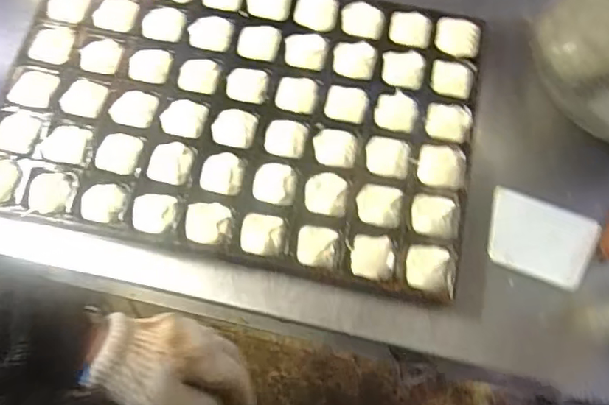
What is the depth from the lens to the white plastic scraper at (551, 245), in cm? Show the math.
Edge pixels: (490, 218), (592, 257)
True size across the view ≈ 13.6 cm
Size in pixels = √((592 − 490)² + (257 − 218)²) = 109 px
Focal length ≈ 560 px
Depth = focal length × true size ÷ size in pixels = 560 × 13.6 ÷ 109 = 69.9 cm
